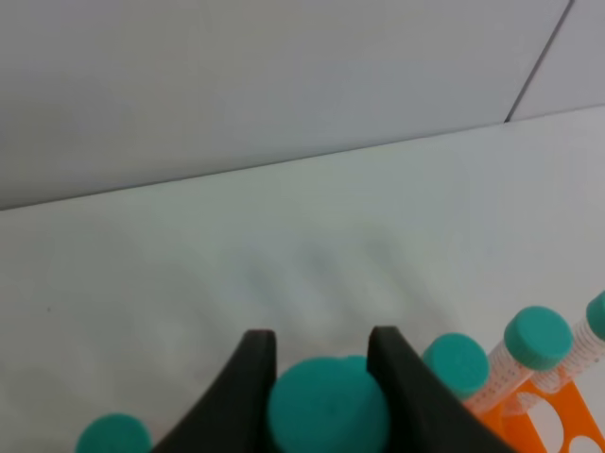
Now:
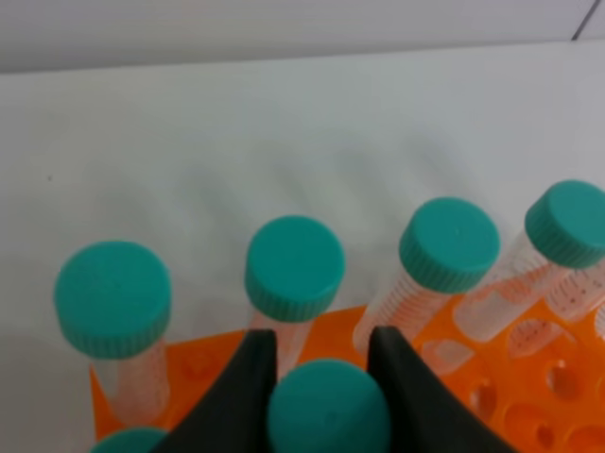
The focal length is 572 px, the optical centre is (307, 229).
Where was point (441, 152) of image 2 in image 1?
[392, 243]
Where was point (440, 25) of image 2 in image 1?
[386, 126]
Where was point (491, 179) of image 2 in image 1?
[435, 265]
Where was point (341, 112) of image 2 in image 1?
[304, 214]
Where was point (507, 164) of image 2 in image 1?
[449, 249]
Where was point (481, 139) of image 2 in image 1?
[426, 227]
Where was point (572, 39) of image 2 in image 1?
[504, 121]
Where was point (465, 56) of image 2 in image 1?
[411, 147]
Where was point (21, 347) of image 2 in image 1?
out of view
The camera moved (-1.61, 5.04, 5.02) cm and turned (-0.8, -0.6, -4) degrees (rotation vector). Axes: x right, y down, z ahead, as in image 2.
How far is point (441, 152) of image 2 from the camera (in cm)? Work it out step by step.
In image 1: (392, 243)
Lens distortion: small
Corrected for the turn = (392, 243) rotated by (0.8, 0.6, 4) degrees = (397, 241)
Parallax in y = 241 - 152 = 89 px
Pixels from centre = 241 - 229 = 12 px
Depth = (focal length × move down - pixels from centre × move ahead) / parallax = (572 × 5.04 - 12 × 5.02) / 89 = (2882.88 - 60.24) / 89 = 2822.64 / 89 = 31.7 cm
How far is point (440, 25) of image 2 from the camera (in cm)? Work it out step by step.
In image 1: (386, 126)
Lens distortion: small
Corrected for the turn = (386, 126) rotated by (0.8, 0.6, 4) degrees = (400, 124)
Parallax in y = 124 - 25 = 99 px
Pixels from centre = 124 - 229 = -105 px
Depth = (focal length × move down - pixels from centre × move ahead) / parallax = (572 × 5.04 - (-105) × 5.02) / 99 = (2882.88 - (-527.1)) / 99 = 3409.98 / 99 = 34.4 cm
